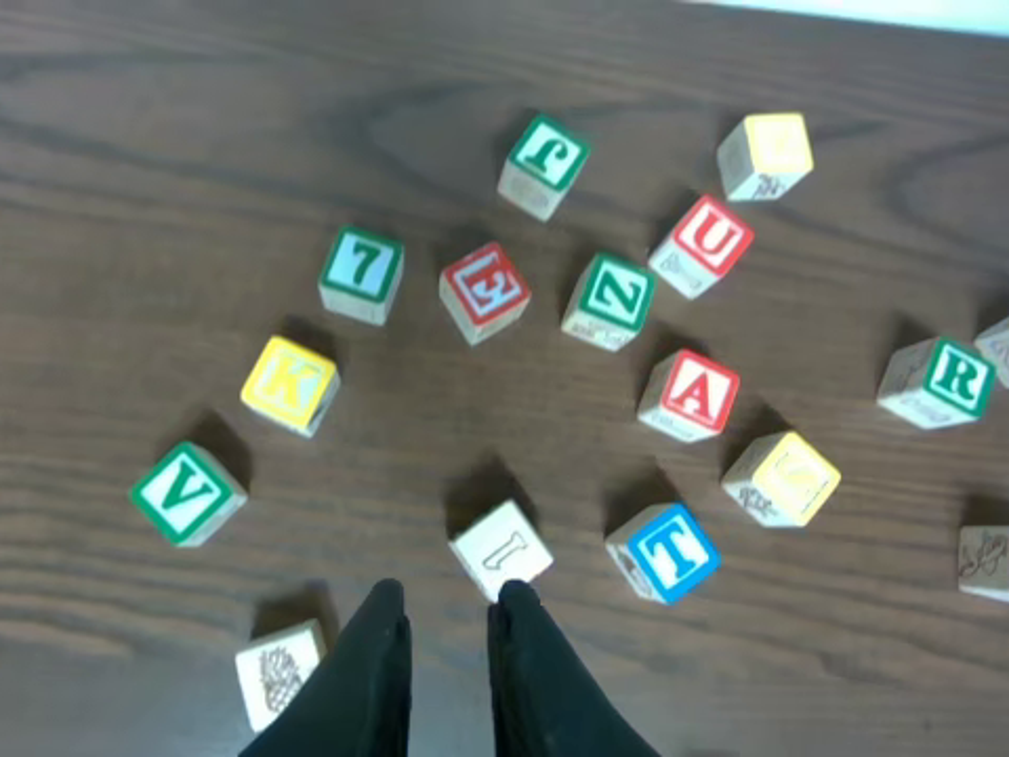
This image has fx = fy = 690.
Input: width of the red-faced cube at 707,240? I need it in cm.
Output: About 4.1 centimetres across.
Input: Quick one: depth of the white picture cube at 503,554? I need it in cm.
Output: It's roughly 27.4 centimetres from the lens.
Input: Is the yellow-faced cube at 293,385's width bigger than 2 centimetres? Answer yes or no.
Output: Yes
